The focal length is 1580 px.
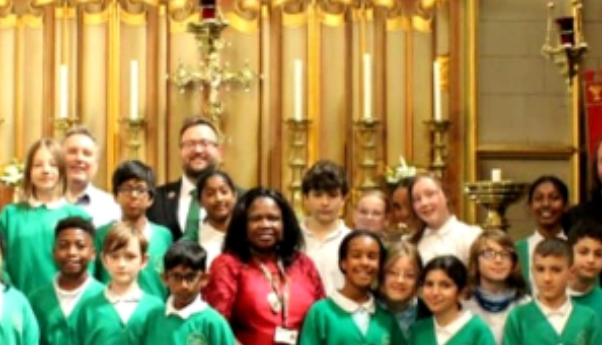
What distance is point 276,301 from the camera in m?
5.06

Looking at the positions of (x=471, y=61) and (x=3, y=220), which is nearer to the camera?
(x=3, y=220)

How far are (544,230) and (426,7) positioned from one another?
126 inches

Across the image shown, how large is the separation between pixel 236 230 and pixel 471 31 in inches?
154

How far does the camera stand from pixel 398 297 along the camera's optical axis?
5085mm

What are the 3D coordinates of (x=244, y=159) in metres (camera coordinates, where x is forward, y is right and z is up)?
(8.73, -0.31, 0.07)

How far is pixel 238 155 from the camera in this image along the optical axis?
28.6 feet

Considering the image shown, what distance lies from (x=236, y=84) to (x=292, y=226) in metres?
3.68

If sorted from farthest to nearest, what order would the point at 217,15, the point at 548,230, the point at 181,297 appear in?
the point at 217,15, the point at 548,230, the point at 181,297

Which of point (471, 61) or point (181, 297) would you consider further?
point (471, 61)

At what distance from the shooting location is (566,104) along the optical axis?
875cm

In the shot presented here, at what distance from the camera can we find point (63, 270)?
5.14 meters

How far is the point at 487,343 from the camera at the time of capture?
4.97m

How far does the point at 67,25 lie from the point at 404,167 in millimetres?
2121

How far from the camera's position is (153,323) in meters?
4.95

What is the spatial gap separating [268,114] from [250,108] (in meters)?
0.11

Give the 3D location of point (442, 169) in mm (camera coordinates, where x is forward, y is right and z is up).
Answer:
(8627, 768, 16)

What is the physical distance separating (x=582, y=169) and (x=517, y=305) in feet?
11.8

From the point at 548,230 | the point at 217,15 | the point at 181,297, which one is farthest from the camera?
the point at 217,15

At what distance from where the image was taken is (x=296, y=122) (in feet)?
28.3

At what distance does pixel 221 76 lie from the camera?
862 cm

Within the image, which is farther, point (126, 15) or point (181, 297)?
point (126, 15)

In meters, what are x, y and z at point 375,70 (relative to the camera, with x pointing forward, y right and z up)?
(8.84, 0.42, 0.57)
